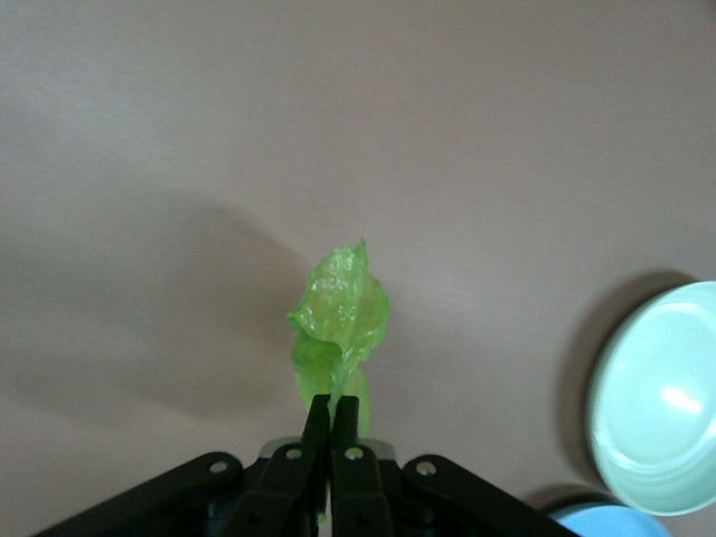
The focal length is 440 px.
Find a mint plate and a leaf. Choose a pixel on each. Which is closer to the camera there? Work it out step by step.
Mint plate: pixel (659, 415), depth ≈ 36.7 cm
Leaf: pixel (341, 319), depth ≈ 16.2 cm
Comparison: 16.2 < 36.7
Closer: leaf
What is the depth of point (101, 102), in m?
0.236
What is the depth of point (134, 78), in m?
0.240
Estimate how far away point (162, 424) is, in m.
0.264
